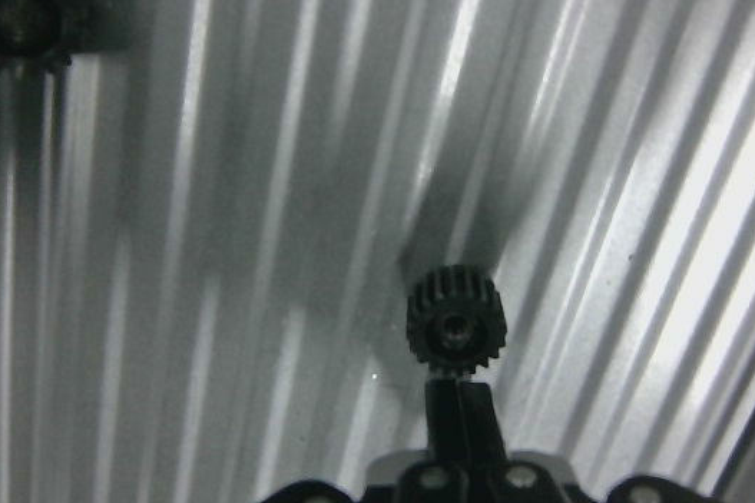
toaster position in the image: Not found.
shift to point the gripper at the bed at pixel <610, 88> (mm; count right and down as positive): Not found.
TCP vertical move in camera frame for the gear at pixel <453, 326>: up
